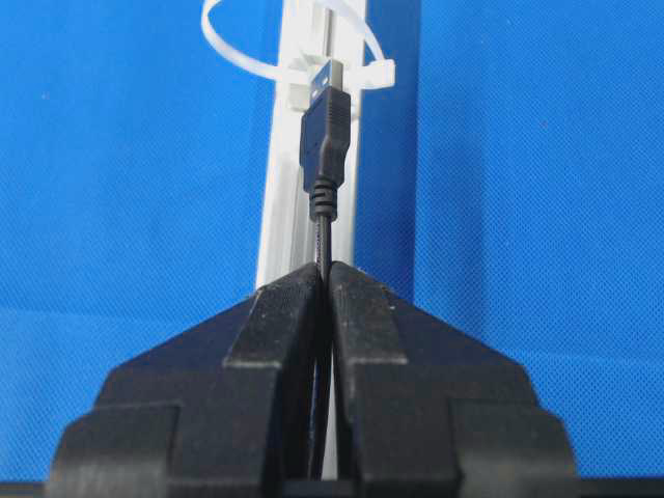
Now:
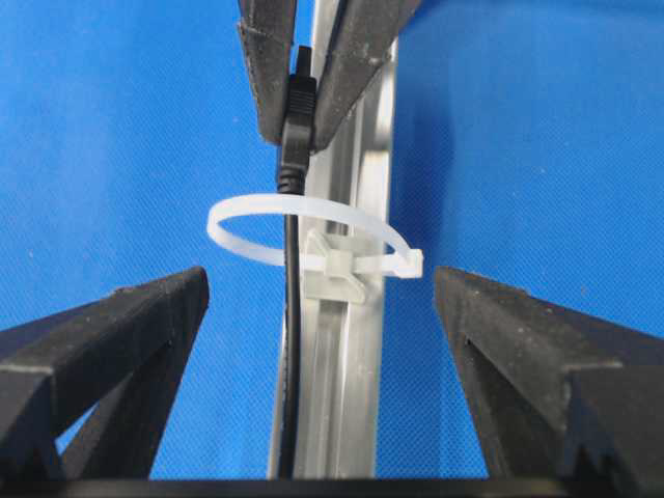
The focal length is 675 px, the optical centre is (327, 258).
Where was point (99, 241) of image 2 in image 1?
[101, 84]
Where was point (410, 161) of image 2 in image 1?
[388, 15]
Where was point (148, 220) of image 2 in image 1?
[147, 66]
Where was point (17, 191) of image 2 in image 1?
[25, 42]
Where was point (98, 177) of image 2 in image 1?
[100, 30]
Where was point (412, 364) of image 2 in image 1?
[389, 188]
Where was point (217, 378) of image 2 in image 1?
[211, 200]
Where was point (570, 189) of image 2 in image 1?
[535, 39]
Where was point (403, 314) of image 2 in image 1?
[381, 146]
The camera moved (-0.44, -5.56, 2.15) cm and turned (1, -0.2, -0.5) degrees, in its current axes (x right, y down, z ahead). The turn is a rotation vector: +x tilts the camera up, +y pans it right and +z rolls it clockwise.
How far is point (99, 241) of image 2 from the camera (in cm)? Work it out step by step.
In image 1: (101, 84)
Lens distortion: small
Corrected for the turn = (101, 84) rotated by (-1, 0.2, 0.5) degrees = (106, 95)
Disparity in y = 95 - 241 = -146 px
Pixels from centre = 95 - 258 = -163 px
Depth = (focal length · move down - pixels from centre · move ahead) / disparity = (675 · (-5.56) - (-163) · 2.15) / (-146) = (-3753 - (-350.45)) / (-146) = -3402.55 / (-146) = 23.3 cm
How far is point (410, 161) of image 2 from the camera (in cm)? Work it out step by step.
In image 1: (388, 15)
Lens distortion: small
Corrected for the turn = (388, 15) rotated by (-1, 0.2, 0.5) degrees = (392, 29)
Disparity in y = 29 - 161 = -132 px
Pixels from centre = 29 - 258 = -229 px
Depth = (focal length · move down - pixels from centre · move ahead) / disparity = (675 · (-5.56) - (-229) · 2.15) / (-132) = (-3753 - (-492.35)) / (-132) = -3260.65 / (-132) = 24.7 cm
